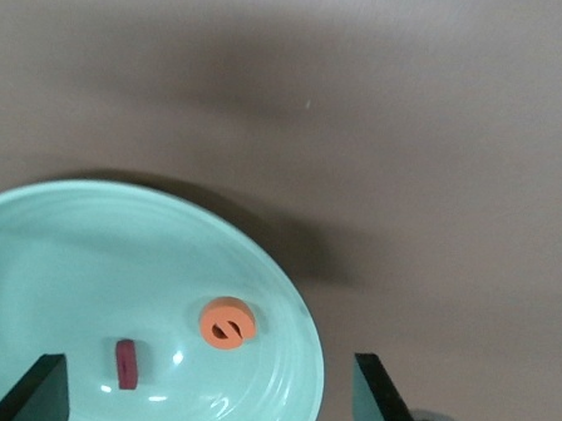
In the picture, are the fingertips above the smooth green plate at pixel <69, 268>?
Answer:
no
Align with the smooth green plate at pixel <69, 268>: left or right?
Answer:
left
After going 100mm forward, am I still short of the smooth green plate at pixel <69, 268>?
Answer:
no
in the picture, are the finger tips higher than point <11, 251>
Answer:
no
